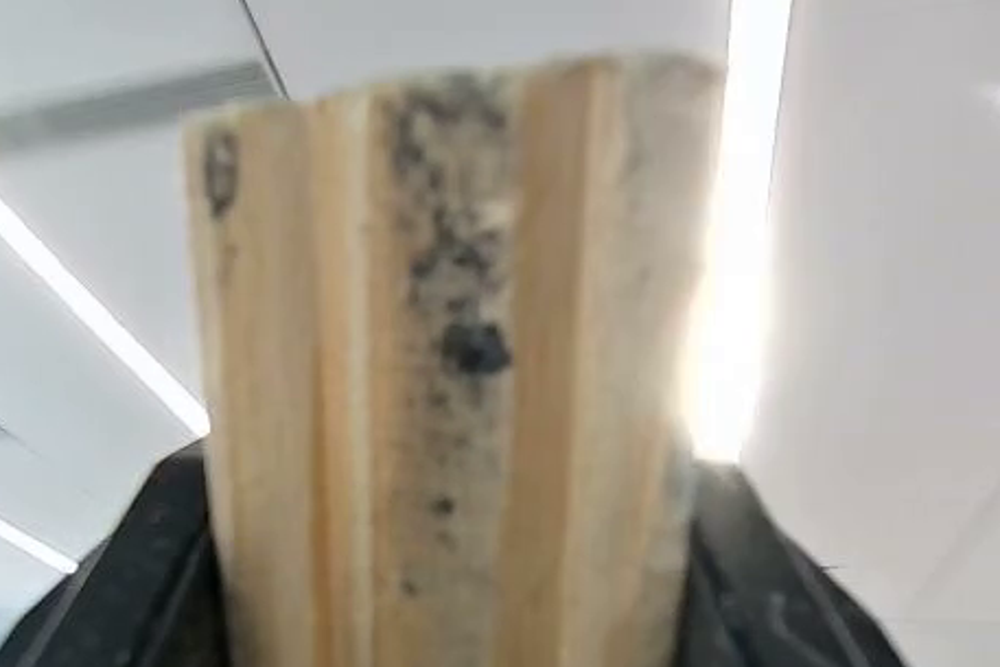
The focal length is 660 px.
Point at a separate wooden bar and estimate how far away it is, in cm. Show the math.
Location: (449, 265)
Edges: (208, 446), (683, 446)
Apparent size = 683 - 208 = 475 px
Physical size ~ 4.5 cm
Distance from the camera = focal length * physical size / apparent size = 660 * 4.5 / 475 = 6.3 cm
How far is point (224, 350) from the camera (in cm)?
6.3
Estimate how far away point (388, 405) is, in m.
0.06
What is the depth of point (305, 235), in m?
0.06
